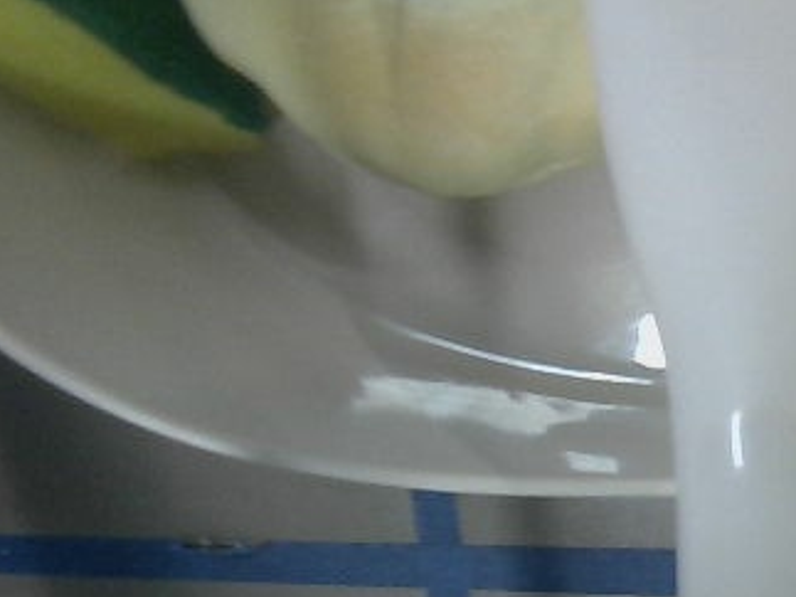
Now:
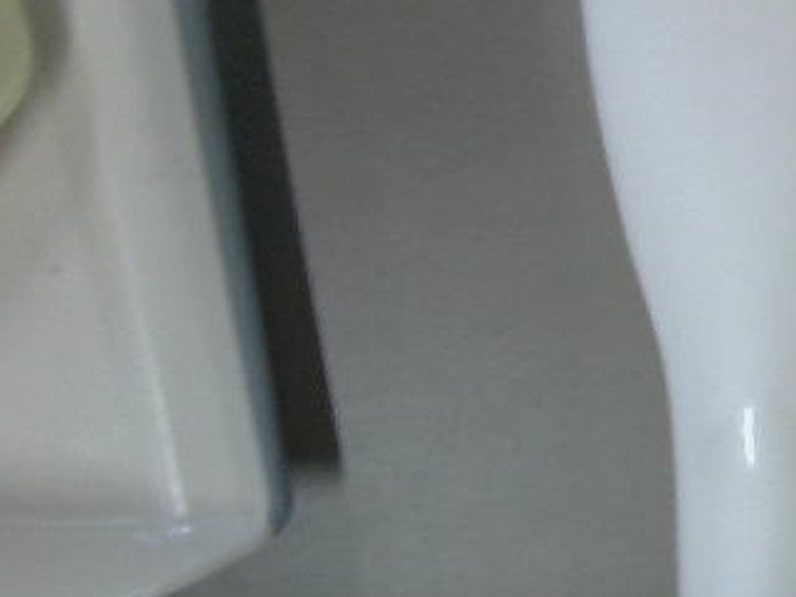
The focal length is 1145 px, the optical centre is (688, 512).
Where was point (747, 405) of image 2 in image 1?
moved
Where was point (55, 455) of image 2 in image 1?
hidden
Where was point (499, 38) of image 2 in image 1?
out of view
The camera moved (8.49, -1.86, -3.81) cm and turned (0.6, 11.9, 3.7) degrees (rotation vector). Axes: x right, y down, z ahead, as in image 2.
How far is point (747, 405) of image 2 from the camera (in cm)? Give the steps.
In image 1: it moved, so can't triangulate
Depth by eye: about 11.9 cm
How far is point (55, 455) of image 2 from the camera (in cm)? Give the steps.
In image 1: hidden, so can't triangulate
Depth by eye: about 23.3 cm
